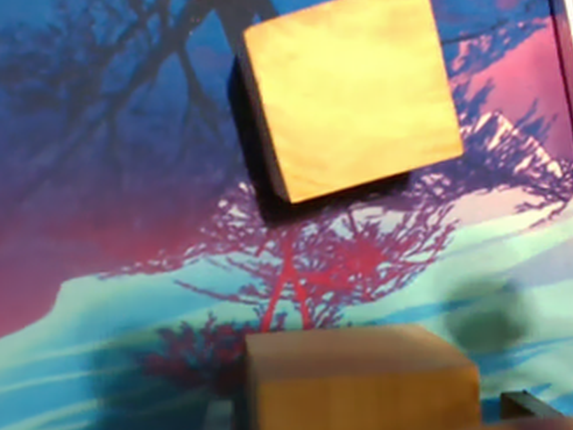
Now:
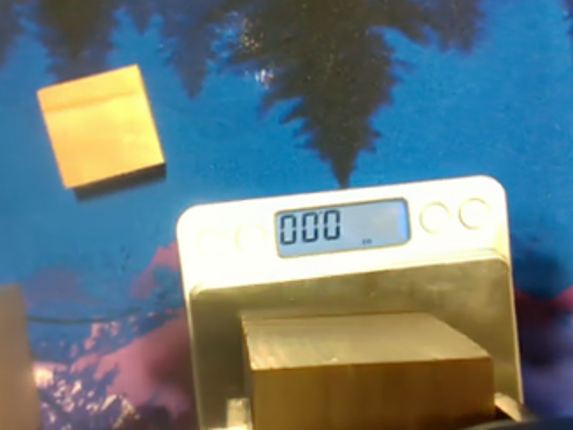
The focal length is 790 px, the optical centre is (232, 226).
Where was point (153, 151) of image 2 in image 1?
out of view
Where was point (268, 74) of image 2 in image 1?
out of view
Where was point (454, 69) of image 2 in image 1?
out of view
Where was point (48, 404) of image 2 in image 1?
hidden
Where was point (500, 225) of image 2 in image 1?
out of view
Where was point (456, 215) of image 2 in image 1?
out of view
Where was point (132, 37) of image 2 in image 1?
out of view
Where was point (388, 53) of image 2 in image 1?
out of view
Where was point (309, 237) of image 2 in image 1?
out of view
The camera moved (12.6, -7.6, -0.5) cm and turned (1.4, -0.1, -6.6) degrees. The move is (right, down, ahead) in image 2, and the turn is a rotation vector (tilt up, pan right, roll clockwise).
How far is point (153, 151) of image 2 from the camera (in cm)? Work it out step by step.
Same point in image 1: out of view, so can't triangulate
Estimated depth ≈ 23.2 cm
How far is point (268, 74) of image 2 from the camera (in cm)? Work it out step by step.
Same point in image 1: out of view, so can't triangulate
Estimated depth ≈ 26.0 cm
